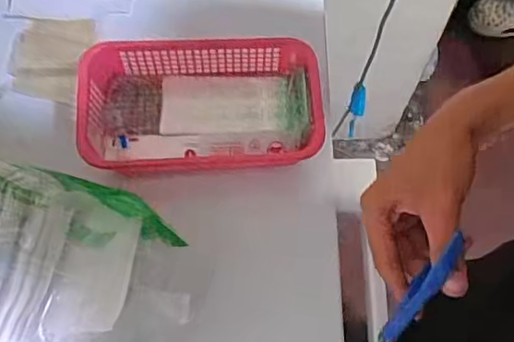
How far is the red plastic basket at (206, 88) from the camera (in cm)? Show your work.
Opposite edges: (76, 108), (324, 104)
Actual size ≈ 24.5 cm
Size in the image = √((324 − 76)² + (108 − 104)²) = 248 px
Focal length ≈ 550 px
Depth = focal length × actual size / size in the image = 550 × 24.5 / 248 = 54.3 cm
